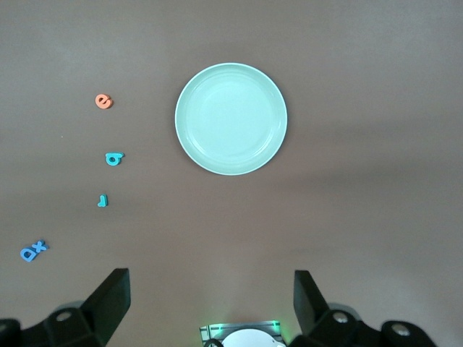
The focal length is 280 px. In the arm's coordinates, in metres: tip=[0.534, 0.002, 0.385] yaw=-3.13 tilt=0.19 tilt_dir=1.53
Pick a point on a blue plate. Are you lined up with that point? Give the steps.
Blue plate: at (230, 111)
Spot straight below the gripper: (227, 145)
Error right in the image ≈ 0.006 m
Error up in the image ≈ 0.064 m
Image right, in the arm's axes = (cos(yaw), sin(yaw)) = (cos(-3.13), sin(-3.13)) = (-1.000, -0.012)
Image up, in the arm's axes = (-sin(yaw), cos(yaw)) = (0.012, -1.000)
Move = error right × image right + error up × image up = 0.006 × (-1.000, -0.012) + 0.064 × (0.012, -1.000) = (-0.005, -0.064) m
Target = tip + move = (0.534, 0.002) + (-0.005, -0.064) = (0.529, -0.062) m
Distance to move = √((-0.005)² + (-0.064)²) = 0.064 m
Lined up (within 0.02 m)? 0.064 ≥ 0.02, so no
